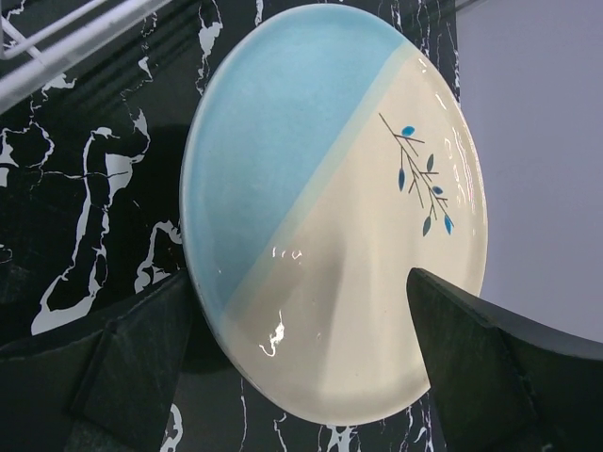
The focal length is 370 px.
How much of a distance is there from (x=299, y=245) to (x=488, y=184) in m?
0.415

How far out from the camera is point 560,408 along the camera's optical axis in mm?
61

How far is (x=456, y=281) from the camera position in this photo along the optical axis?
0.237 meters

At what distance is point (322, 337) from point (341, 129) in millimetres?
101

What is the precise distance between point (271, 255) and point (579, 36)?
52.1cm

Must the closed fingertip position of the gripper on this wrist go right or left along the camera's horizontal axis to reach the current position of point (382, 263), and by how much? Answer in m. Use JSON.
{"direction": "right", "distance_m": 0.043}

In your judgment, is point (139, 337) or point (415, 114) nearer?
point (139, 337)

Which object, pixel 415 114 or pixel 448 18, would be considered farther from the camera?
pixel 448 18

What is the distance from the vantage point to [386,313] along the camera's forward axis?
0.646 feet

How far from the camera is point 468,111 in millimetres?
529

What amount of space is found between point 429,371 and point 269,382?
0.062 metres

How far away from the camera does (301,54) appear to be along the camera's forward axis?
0.550 ft

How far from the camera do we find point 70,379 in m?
0.070

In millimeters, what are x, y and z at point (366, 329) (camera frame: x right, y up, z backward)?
(32, -51, -189)

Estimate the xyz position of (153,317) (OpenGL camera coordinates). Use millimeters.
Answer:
(-44, -26, -107)

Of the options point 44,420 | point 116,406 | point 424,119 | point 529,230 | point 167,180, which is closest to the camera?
point 44,420

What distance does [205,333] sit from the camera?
0.206 metres

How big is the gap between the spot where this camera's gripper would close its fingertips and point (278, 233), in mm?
23

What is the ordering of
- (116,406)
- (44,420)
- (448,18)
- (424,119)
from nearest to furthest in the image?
(44,420) < (116,406) < (424,119) < (448,18)

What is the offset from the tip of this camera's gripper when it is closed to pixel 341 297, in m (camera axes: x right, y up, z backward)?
(0.019, -0.013, -0.030)

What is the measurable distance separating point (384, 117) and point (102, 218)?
15.5cm

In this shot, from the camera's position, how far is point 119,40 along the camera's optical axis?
0.192 meters

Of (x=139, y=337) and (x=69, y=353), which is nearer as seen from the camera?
(x=69, y=353)

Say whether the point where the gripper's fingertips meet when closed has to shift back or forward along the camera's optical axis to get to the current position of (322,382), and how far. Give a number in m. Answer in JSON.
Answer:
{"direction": "forward", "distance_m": 0.019}

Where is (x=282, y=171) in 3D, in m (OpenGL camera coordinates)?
(-0.010, 0.025, -0.161)

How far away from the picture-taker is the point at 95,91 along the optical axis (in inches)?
7.11

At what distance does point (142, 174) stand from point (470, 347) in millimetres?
171
